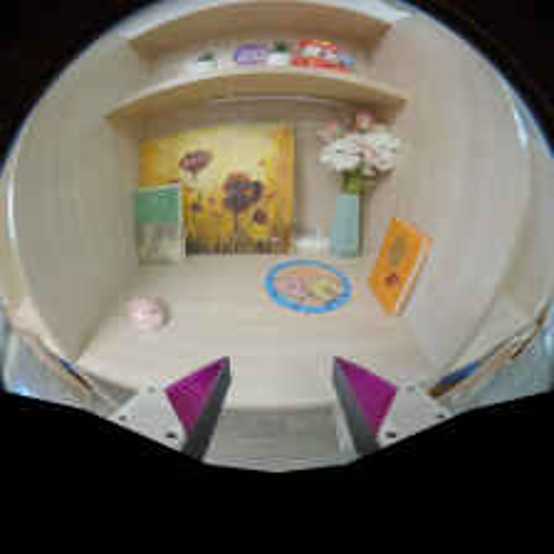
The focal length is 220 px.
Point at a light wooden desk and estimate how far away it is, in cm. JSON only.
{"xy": [248, 347], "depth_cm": 37.9}
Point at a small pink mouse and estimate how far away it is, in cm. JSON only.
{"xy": [149, 315], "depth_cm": 38.9}
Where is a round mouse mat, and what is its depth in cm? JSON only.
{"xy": [307, 285], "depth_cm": 53.5}
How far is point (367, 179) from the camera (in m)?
0.538
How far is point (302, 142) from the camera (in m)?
0.573
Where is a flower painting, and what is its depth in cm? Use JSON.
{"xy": [238, 189], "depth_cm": 57.8}
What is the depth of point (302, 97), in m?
0.455
